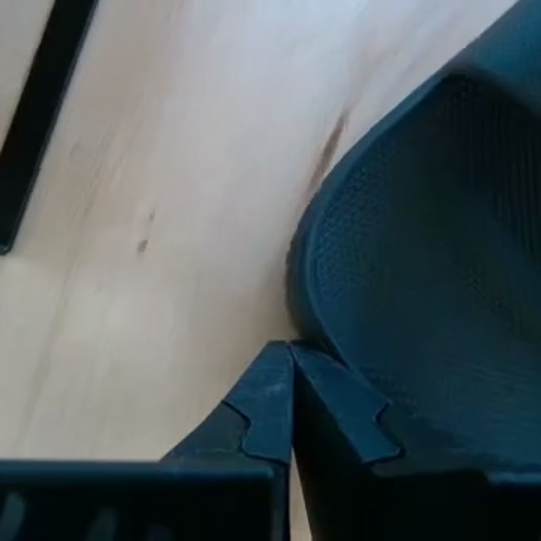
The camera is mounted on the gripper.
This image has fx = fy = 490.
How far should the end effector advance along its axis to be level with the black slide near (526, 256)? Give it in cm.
1.5 cm
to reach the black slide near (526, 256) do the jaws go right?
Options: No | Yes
Yes
